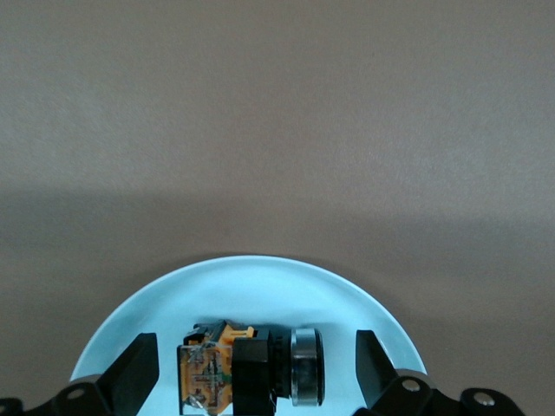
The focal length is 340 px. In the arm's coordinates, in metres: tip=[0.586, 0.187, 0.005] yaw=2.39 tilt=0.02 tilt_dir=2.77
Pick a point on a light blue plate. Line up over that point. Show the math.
Light blue plate: at (259, 287)
Where the gripper would land: (259, 338)
Gap right in the image ≈ -0.001 m
Gap up in the image ≈ 0.021 m
Image right, in the arm's axes = (cos(yaw), sin(yaw)) = (cos(2.39), sin(2.39)) = (-0.731, 0.683)
Image up, in the arm's axes = (-sin(yaw), cos(yaw)) = (-0.683, -0.731)
Move = gap right × image right + gap up × image up = -0.001 × (-0.731, 0.683) + 0.021 × (-0.683, -0.731) = (-0.014, -0.016) m
Goal = tip + move = (0.586, 0.187) + (-0.014, -0.016) = (0.572, 0.171) m
Distance to move = √((-0.014)² + (-0.016)²) = 0.021 m
Lined up before moving (within 0.02 m)? 0.021 ≥ 0.02, so no
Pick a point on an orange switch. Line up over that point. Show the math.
Orange switch: at (251, 378)
Where the gripper would land: (259, 338)
Gap right in the image ≈ -0.003 m
Gap up in the image ≈ -0.011 m
Image right, in the arm's axes = (cos(yaw), sin(yaw)) = (cos(2.39), sin(2.39)) = (-0.731, 0.683)
Image up, in the arm's axes = (-sin(yaw), cos(yaw)) = (-0.683, -0.731)
Move = gap right × image right + gap up × image up = -0.003 × (-0.731, 0.683) + (-0.011) × (-0.683, -0.731) = (0.010, 0.006) m
Goal = tip + move = (0.586, 0.187) + (0.010, 0.006) = (0.596, 0.193) m
Distance to move = √(0.010² + 0.006²) = 0.012 m
Lined up before moving (within 0.02 m)? 0.012 < 0.02, so yes
